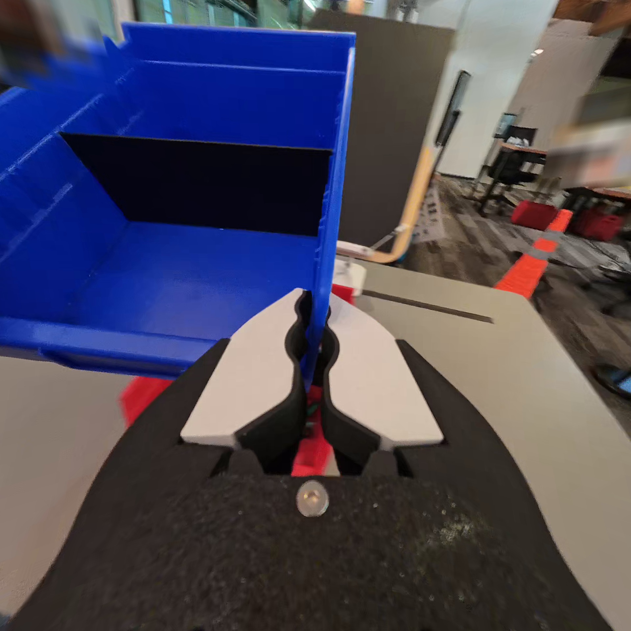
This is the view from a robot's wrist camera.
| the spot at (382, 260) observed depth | 20.8 in |
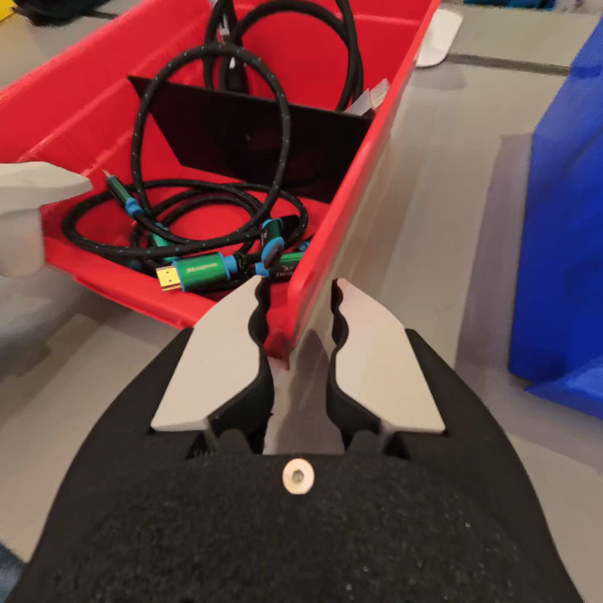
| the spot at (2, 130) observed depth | 5.8 in |
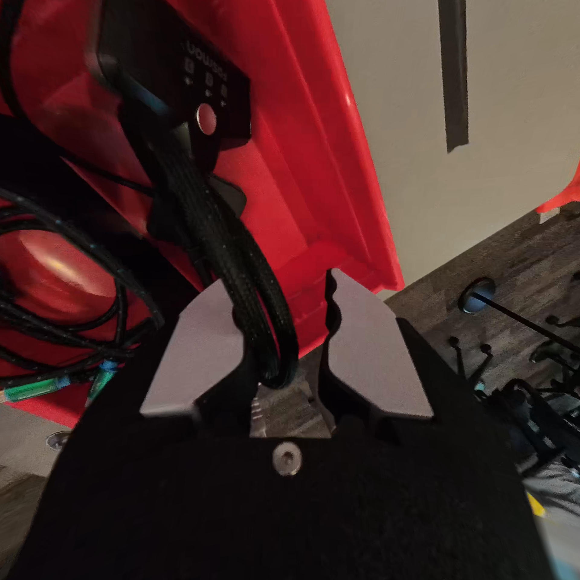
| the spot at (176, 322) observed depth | 3.4 in |
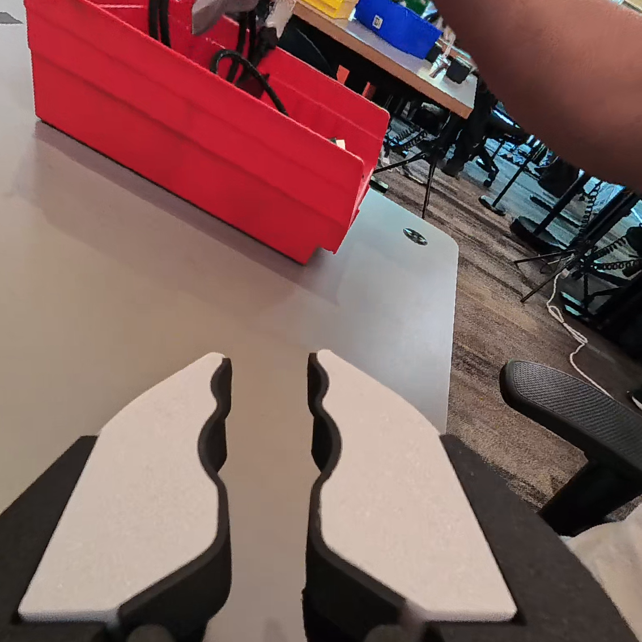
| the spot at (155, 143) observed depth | 15.4 in |
